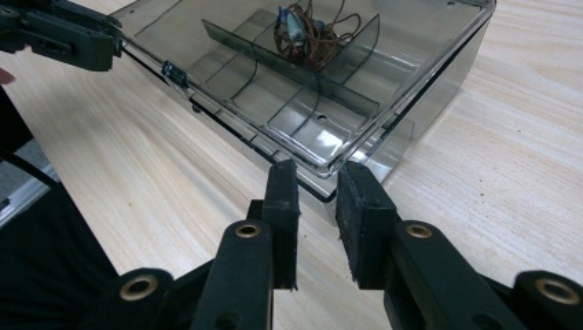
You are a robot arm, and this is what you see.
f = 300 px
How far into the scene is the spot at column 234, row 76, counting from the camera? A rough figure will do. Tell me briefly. It's 22 cm away.
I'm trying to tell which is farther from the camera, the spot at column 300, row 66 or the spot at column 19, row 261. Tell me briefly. The spot at column 19, row 261 is further.
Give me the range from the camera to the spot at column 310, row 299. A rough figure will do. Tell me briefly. About 14 cm from the camera.
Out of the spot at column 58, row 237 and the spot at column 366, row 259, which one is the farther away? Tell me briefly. The farther one is the spot at column 58, row 237.
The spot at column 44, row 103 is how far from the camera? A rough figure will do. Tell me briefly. Depth: 27 cm.
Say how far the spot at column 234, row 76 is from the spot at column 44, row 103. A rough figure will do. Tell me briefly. My estimate is 19 cm.
